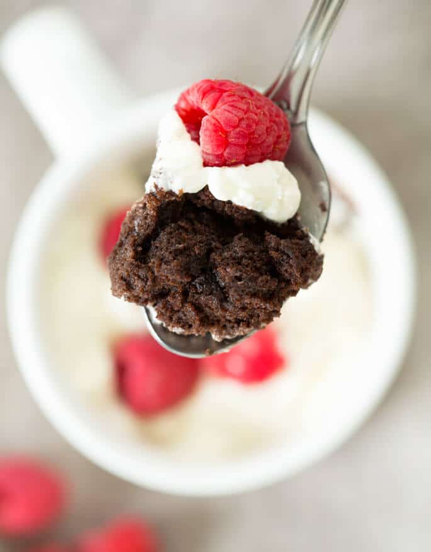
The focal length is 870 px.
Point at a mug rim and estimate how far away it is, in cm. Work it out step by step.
Location: (63, 406)
Opposite edges: (9, 268), (377, 400)
Span in pixels = √((377 - 9)² + (400 - 268)²) = 391 px
Physical span ≈ 10.0 cm
Depth = focal length · physical span / span in pixels = 870 · 10.0 / 391 = 22.3 cm
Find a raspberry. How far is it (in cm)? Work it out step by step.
Location: (234, 124)
Opposite edges: (179, 99), (288, 146)
Span in pixels = √((288 - 179)² + (146 - 99)²) = 119 px
Physical span ≈ 2.2 cm
Depth = focal length · physical span / span in pixels = 870 · 2.2 / 119 = 16.1 cm
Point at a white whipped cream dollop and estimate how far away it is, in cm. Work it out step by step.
Location: (221, 181)
Opposite edges: (156, 151), (299, 205)
Span in pixels = √((299 - 156)² + (205 - 151)²) = 153 px
Physical span ≈ 2.8 cm
Depth = focal length · physical span / span in pixels = 870 · 2.8 / 153 = 15.9 cm
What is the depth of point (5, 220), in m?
0.263
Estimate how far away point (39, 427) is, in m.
0.270
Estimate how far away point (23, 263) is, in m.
0.222
